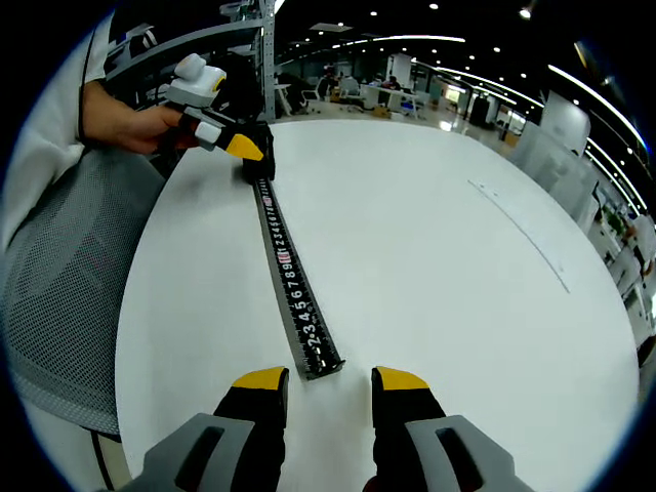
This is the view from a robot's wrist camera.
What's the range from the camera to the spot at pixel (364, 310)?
16.5 centimeters
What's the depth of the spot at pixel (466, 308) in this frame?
16.7 centimeters
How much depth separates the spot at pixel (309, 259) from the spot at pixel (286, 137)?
26.8 centimeters
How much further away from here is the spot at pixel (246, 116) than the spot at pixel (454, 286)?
72.7 centimeters
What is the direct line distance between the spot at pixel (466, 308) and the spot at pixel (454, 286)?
2.5 centimeters
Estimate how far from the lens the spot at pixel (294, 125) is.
55.3 centimeters
